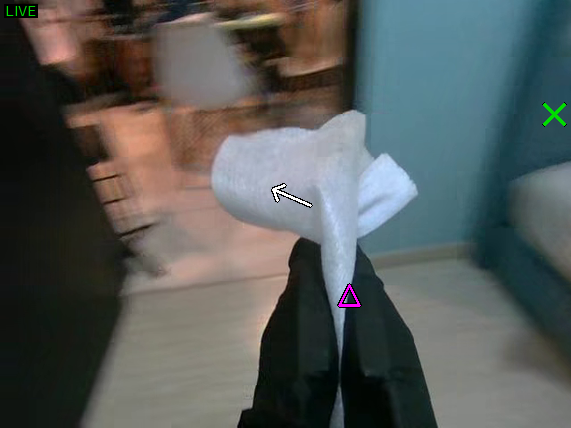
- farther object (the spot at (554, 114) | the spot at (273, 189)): spot at (554, 114)
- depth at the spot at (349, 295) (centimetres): 6.9
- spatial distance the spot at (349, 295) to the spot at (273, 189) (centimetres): 3.2
